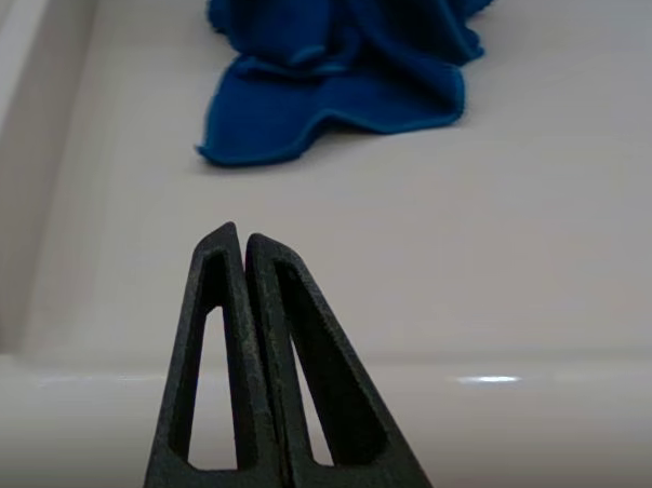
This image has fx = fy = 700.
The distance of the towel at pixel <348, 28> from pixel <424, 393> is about 190 millimeters.
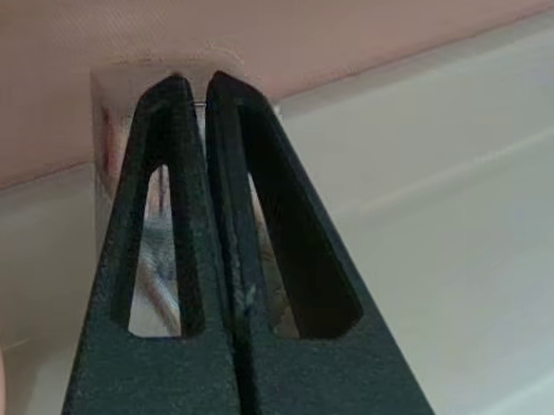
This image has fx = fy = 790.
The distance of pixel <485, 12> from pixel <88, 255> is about 220 millimeters.
